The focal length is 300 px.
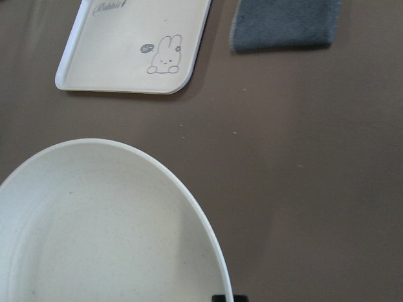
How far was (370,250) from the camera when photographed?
0.846 ft

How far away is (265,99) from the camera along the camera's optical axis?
34.8 cm

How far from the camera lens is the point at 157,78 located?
44.2 cm

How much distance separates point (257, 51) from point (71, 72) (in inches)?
14.40

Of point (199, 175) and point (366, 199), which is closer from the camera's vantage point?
point (366, 199)

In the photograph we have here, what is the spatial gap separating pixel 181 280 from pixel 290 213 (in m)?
0.15

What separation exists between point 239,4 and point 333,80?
167mm

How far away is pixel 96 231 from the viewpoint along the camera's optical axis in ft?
0.67

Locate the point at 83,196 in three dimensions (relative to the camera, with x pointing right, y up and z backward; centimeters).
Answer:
(-8.1, -3.2, -20.8)

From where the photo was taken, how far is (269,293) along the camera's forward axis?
28.9cm

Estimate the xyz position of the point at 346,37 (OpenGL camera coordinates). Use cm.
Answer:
(15.6, 12.2, -31.9)

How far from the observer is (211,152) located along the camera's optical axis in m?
0.36

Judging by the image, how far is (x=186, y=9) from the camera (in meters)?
0.45

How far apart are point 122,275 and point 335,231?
0.19 meters

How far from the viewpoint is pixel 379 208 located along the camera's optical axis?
0.26m

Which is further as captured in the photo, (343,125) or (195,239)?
(343,125)

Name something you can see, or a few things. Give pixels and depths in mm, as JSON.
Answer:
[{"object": "plate", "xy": [93, 235], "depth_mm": 204}]

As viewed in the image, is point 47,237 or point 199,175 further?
point 199,175
